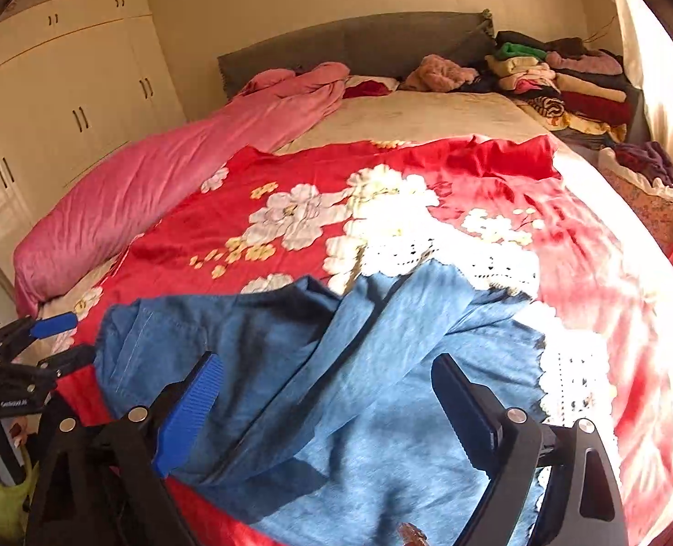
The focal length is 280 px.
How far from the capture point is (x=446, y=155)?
452 millimetres

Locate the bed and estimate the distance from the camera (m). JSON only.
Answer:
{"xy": [421, 112], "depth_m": 0.913}

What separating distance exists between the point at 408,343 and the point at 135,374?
0.268 metres

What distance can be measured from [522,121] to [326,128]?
723 mm

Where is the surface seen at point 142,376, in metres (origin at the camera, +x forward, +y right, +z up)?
(0.225, -0.198, -0.105)

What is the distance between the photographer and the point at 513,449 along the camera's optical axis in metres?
0.052

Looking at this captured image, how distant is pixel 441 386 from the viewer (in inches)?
3.82

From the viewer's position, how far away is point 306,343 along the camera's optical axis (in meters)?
0.230

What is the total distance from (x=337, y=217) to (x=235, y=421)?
28.5 centimetres

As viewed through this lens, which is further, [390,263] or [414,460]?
[390,263]

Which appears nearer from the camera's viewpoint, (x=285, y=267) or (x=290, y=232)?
(x=285, y=267)

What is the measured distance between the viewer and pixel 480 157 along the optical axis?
42.6 cm

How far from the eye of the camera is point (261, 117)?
809 millimetres

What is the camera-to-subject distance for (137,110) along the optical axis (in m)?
1.768

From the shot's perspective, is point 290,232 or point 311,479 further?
point 290,232

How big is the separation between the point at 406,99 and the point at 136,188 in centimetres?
124.5

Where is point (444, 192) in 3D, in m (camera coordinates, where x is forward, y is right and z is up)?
(0.398, 0.166, 0.124)

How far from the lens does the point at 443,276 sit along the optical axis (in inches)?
9.50
